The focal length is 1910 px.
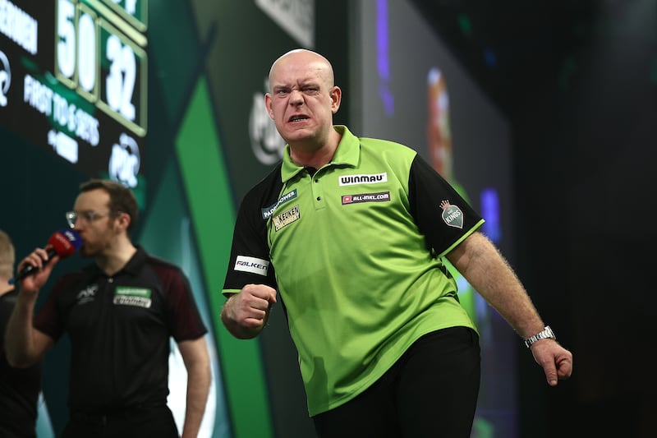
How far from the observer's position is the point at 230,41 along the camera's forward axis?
1145 cm

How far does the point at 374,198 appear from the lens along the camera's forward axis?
15.7ft

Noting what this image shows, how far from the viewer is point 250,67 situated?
11953mm

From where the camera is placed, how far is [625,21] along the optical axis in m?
18.1

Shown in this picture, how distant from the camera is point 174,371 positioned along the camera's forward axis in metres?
9.16

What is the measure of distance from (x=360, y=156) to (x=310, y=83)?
0.23m

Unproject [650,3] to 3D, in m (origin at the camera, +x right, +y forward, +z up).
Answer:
(2.97, 17.64, 1.98)

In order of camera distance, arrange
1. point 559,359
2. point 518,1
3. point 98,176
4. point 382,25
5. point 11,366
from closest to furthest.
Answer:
point 559,359
point 11,366
point 98,176
point 382,25
point 518,1

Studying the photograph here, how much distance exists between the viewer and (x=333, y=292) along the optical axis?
4.69 meters

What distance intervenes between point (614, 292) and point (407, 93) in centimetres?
411

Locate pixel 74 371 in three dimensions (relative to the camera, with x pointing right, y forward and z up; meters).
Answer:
(-0.89, 6.67, -0.53)

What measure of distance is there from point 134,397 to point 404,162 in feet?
6.62

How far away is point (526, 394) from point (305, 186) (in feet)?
49.4

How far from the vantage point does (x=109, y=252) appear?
698 centimetres

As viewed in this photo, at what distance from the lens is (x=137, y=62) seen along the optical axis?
929cm

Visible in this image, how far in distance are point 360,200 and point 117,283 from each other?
2.22 m

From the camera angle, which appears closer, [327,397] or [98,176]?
[327,397]

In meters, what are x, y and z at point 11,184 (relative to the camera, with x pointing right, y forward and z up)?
(-1.25, 7.54, 0.14)

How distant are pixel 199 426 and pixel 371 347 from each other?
8.06 ft

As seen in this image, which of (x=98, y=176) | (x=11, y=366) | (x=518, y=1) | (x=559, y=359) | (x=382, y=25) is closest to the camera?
(x=559, y=359)

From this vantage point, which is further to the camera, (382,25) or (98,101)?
(382,25)

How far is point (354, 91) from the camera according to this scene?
46.4 ft

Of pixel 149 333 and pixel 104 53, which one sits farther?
pixel 104 53
